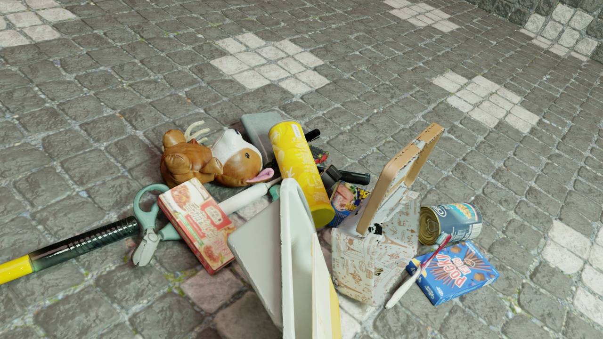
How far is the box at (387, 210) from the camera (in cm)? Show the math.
Edges: (444, 131), (335, 285)
Physical span ≈ 29.5 cm
Apparent span = √((444 - 335)² + (285 - 131)²) = 189 px
Focal length ≈ 430 px
Depth = focal length × physical span / apparent span = 430 × 29.5 / 189 = 67.1 cm
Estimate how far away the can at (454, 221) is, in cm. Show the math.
Edges: (419, 227), (482, 220)
Physical span ≈ 12.4 cm
Apparent span = √((482 - 419)² + (227 - 220)²) = 63 px
Depth = focal length × physical span / apparent span = 430 × 12.4 / 63 = 84.6 cm
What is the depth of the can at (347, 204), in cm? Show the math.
Edges: (364, 189), (328, 226)
Physical span ≈ 9.8 cm
Apparent span = √((364 - 328)² + (226 - 189)²) = 52 px
Depth = focal length × physical span / apparent span = 430 × 9.8 / 52 = 81.0 cm
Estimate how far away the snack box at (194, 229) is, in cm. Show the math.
Edges: (173, 187), (230, 261)
Physical span ≈ 15.2 cm
Apparent span = √((230 - 173)² + (261 - 187)²) = 93 px
Depth = focal length × physical span / apparent span = 430 × 15.2 / 93 = 70.3 cm
